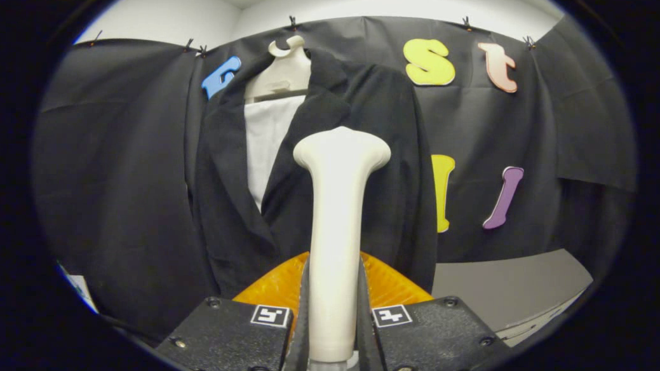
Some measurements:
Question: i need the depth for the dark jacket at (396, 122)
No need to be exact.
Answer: 25 cm.

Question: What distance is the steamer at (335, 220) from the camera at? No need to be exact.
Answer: 13 cm.

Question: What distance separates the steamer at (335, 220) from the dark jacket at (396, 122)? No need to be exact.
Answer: 19 cm.

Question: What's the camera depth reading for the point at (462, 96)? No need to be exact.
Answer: 55 cm.

